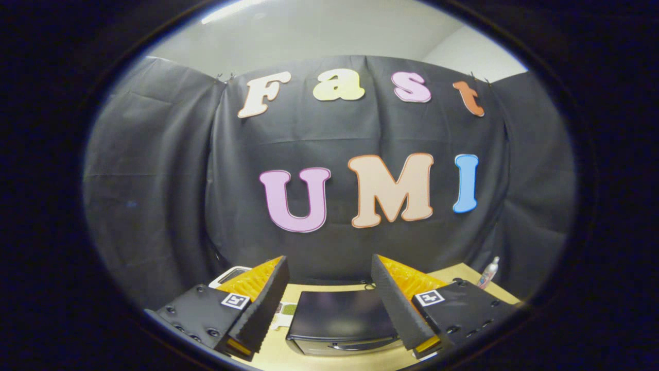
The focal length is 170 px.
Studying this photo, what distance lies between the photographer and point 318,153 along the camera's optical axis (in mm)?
634

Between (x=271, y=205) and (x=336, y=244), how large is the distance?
32.8 cm

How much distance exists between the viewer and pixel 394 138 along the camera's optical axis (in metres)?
0.594

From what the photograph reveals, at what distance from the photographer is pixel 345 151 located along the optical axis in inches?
24.39

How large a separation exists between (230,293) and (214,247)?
935mm

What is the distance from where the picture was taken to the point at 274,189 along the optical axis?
0.666m

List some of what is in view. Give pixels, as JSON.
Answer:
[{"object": "curved metal handle", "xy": [355, 346]}, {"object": "oven", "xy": [342, 322]}, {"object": "small pale bottle", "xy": [489, 273]}, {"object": "table", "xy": [288, 358]}]

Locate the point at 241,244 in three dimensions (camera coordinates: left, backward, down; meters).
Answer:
(0.452, -0.700, 0.293)

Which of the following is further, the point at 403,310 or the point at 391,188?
the point at 391,188

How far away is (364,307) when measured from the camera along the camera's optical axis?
0.971 ft

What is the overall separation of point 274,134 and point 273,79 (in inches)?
15.66

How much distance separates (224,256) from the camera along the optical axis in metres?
0.717

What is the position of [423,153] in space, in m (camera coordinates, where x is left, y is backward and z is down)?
(-0.359, -0.586, -0.178)

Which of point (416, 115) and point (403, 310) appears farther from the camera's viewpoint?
point (416, 115)

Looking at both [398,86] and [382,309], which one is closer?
[382,309]

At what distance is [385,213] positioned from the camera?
61.8 cm

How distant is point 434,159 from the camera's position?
0.586 meters

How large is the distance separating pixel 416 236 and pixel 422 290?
2.097ft
